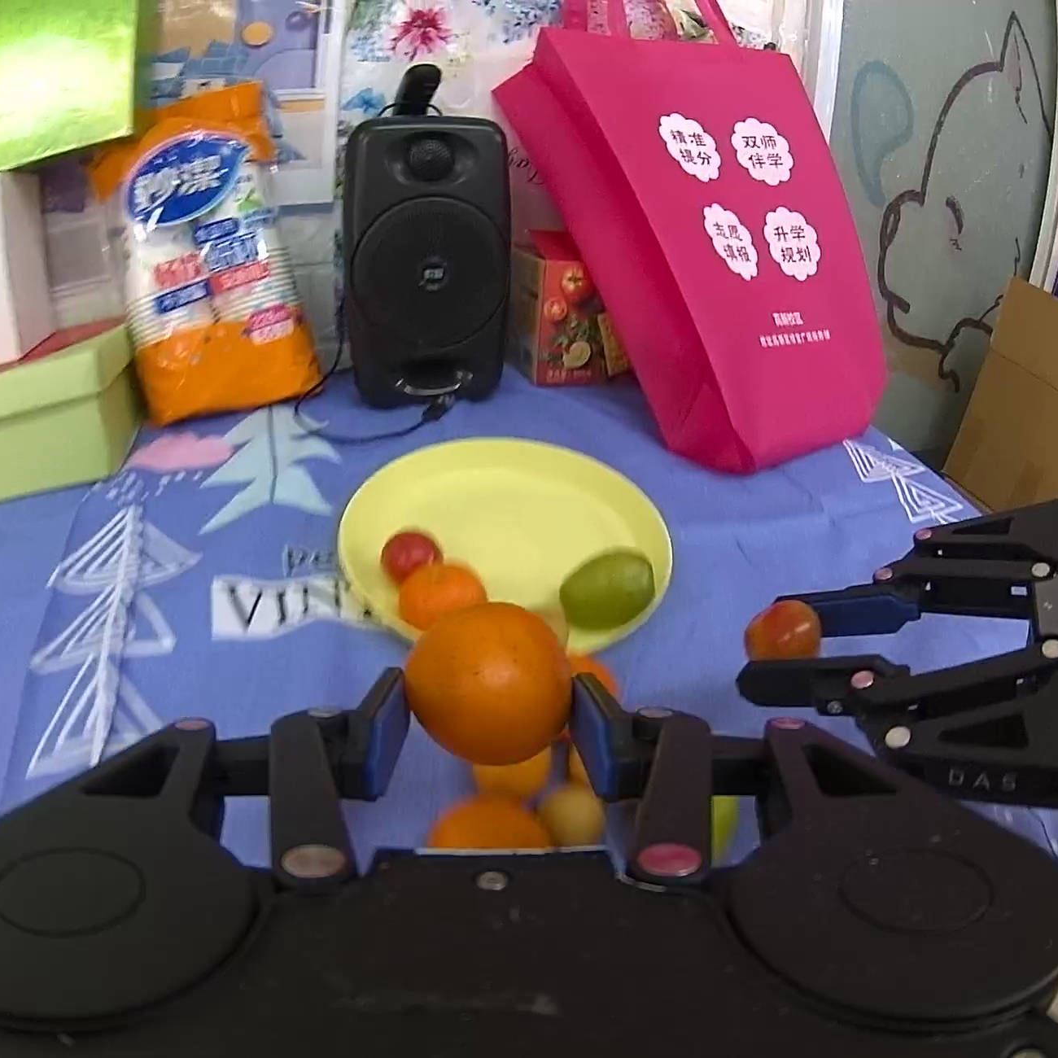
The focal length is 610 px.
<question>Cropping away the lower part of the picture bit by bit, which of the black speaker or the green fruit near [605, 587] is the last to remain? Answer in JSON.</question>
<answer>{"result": "the black speaker"}</answer>
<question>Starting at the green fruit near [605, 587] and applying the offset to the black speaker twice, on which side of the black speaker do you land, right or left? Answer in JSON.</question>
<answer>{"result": "left"}</answer>
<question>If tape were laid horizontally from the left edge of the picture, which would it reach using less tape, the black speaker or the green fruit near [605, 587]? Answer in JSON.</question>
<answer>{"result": "the black speaker"}</answer>
